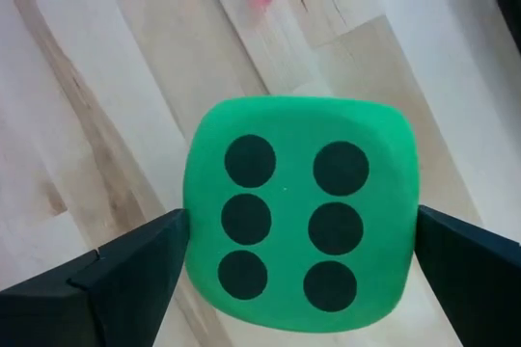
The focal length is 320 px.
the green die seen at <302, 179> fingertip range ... 2.1 cm
